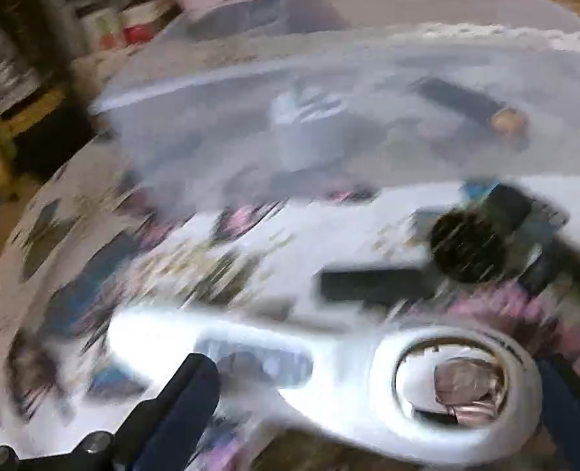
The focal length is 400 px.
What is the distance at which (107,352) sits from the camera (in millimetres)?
158

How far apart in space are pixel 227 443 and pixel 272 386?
29 millimetres

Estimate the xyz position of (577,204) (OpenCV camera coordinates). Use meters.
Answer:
(0.144, -0.017, 0.166)

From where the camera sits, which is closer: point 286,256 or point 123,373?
point 123,373

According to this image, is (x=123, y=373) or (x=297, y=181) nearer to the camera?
(x=123, y=373)

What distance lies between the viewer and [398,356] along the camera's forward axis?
0.352 feet

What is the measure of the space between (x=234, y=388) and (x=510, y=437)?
0.09 m

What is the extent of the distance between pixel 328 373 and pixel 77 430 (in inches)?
4.27

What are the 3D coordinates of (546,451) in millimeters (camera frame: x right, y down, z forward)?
(78, 71, 96)

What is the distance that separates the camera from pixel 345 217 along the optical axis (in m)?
0.19

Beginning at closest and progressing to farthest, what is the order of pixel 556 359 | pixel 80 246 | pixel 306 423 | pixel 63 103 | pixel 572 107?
1. pixel 556 359
2. pixel 306 423
3. pixel 572 107
4. pixel 80 246
5. pixel 63 103

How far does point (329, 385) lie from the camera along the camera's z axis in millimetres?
115

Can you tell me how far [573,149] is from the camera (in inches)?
6.61

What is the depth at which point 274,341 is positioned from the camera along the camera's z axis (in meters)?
0.13

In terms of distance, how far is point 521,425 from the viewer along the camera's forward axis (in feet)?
0.29

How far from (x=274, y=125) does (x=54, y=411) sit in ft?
0.51

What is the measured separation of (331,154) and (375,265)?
0.05 m

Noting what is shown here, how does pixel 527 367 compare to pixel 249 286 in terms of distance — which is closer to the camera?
pixel 527 367

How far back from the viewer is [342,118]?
0.17 meters

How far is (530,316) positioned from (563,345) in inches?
0.70

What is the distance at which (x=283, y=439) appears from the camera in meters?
0.12

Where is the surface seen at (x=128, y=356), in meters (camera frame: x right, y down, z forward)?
(-0.066, 0.046, 0.145)

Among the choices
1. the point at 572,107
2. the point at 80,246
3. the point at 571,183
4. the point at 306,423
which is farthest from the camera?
the point at 80,246
